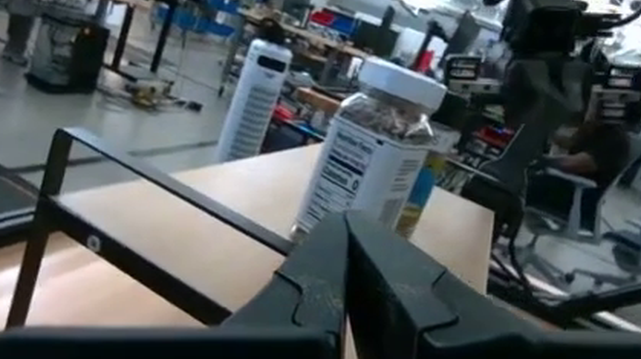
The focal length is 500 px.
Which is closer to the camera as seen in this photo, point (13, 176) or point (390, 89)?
point (390, 89)

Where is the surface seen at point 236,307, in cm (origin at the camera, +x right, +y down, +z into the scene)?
(-3.4, 5.1, 20.1)

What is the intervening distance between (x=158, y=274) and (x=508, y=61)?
0.39 meters

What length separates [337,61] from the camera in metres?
4.20

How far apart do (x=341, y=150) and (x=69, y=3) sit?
422.2 centimetres

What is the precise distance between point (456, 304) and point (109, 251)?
174 millimetres

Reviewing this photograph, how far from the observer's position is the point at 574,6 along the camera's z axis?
44.3cm

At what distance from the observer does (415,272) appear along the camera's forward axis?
76 mm

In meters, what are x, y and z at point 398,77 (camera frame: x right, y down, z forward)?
(0.036, -0.048, 0.232)

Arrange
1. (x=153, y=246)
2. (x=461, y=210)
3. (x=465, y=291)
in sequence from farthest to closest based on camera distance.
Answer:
(x=461, y=210), (x=153, y=246), (x=465, y=291)

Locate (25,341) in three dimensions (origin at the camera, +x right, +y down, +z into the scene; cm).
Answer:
(-2.1, 1.2, 3.5)

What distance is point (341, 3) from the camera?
4.77 m

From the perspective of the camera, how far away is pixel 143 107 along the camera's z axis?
393.1cm

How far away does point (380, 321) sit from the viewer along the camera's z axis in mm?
82

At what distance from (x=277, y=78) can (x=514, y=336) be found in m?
1.90

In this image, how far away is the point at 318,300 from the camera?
6.7 centimetres

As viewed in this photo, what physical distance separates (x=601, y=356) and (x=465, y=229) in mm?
409

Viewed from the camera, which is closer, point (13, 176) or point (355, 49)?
point (13, 176)

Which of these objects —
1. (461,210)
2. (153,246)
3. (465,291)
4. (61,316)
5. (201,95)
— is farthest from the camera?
(201,95)

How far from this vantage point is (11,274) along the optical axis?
38.5cm

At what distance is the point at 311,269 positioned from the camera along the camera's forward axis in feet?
0.25

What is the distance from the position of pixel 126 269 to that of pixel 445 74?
355mm

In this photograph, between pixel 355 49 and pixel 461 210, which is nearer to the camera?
pixel 461 210
